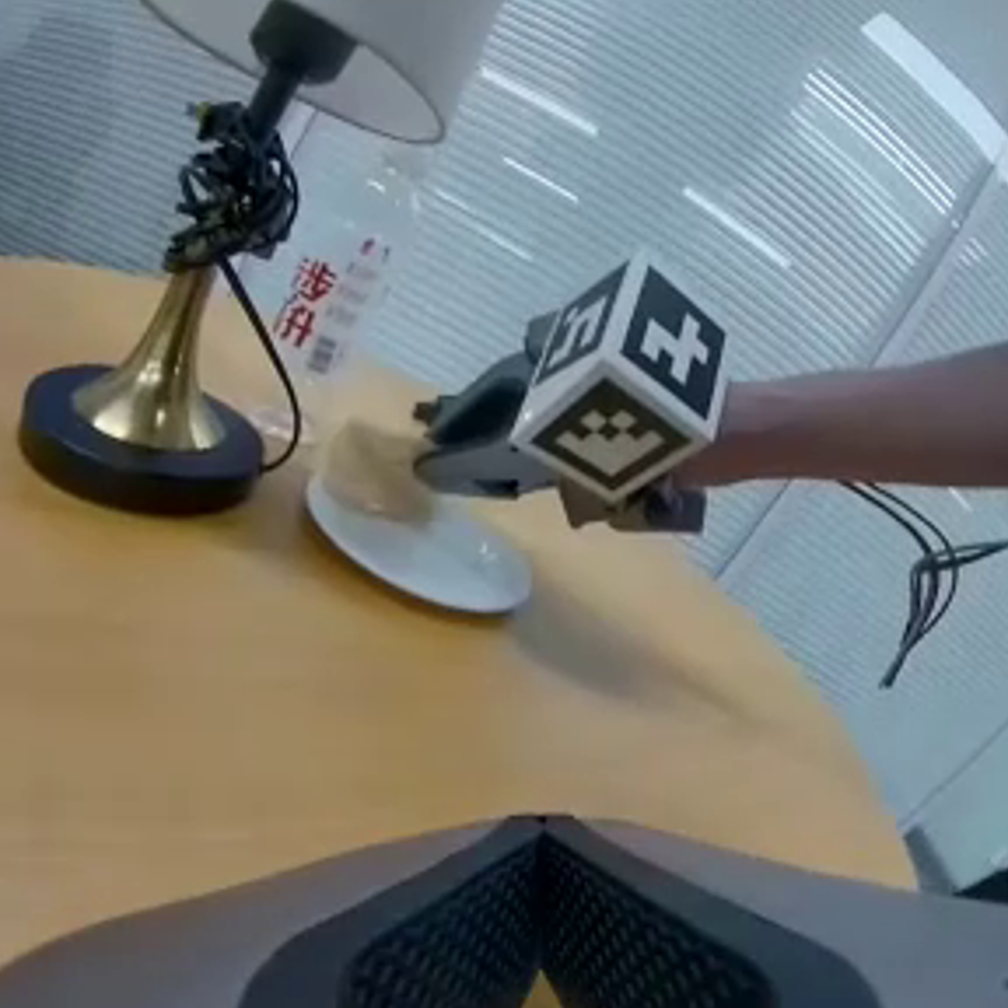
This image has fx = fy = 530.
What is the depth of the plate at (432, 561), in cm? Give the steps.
True size: about 15.2 cm
Opposite edges: (310, 487), (526, 595)
Size in pixels = sqrt((526 - 310)^2 + (595 - 487)^2) = 241 px
Depth = focal length * true size / size in pixels = 530 * 15.2 / 241 = 33.4 cm
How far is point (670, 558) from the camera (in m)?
0.702
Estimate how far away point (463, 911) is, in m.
0.078
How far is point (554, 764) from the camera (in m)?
0.234
